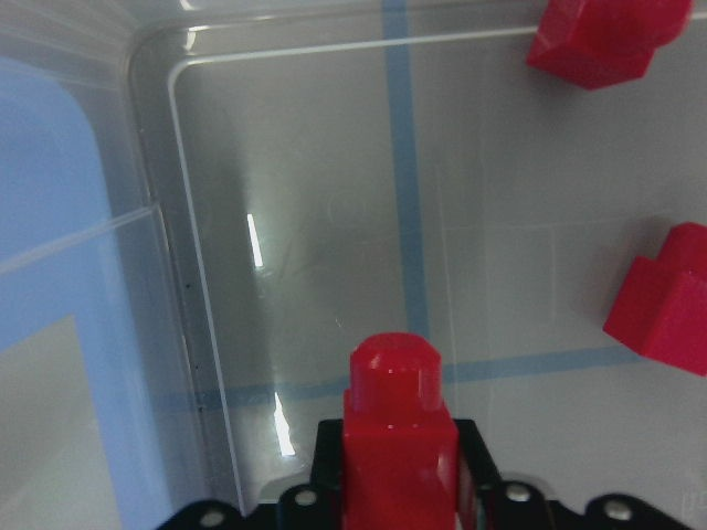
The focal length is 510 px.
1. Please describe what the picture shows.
The picture shows a black gripper at a red block, with other red blocks nearby, in a clear plastic container with blue lines visible through its base.
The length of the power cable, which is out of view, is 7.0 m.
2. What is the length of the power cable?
7.0 m
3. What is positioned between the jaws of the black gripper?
A red block is positioned between the jaws of the black gripper.
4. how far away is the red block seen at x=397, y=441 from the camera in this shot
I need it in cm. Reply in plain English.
Around 13.6 cm.
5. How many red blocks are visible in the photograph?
Three red blocks are visible in the photograph.
